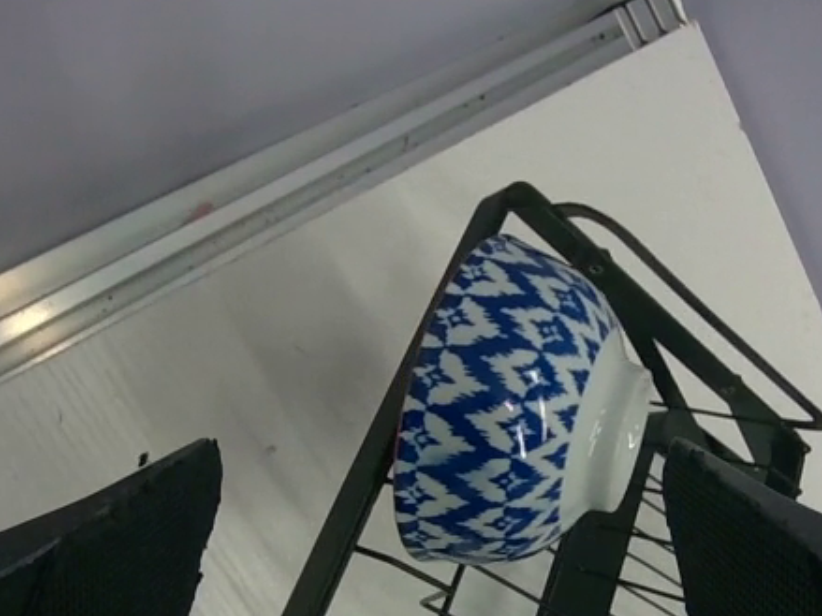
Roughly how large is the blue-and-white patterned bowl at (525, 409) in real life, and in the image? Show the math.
Actual size: about 9.6 cm
Edges: (487, 562), (562, 262)
Apparent size = sqrt((562 - 487)^2 + (562 - 262)^2) = 309 px
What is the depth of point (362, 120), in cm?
40.7
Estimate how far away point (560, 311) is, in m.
0.215
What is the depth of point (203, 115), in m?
0.303
